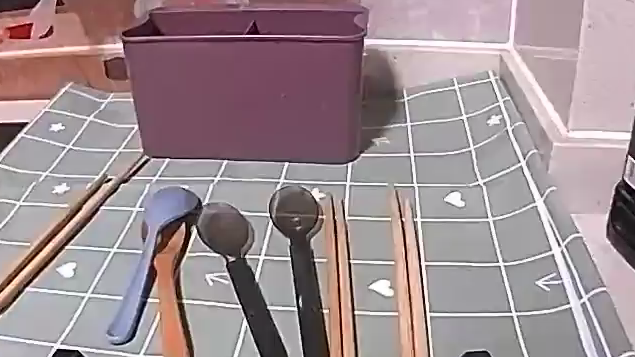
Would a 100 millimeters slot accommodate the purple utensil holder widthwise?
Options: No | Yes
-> No
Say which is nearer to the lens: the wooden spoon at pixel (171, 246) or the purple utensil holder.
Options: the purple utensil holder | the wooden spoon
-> the wooden spoon
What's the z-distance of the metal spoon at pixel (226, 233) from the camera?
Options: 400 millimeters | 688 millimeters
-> 400 millimeters
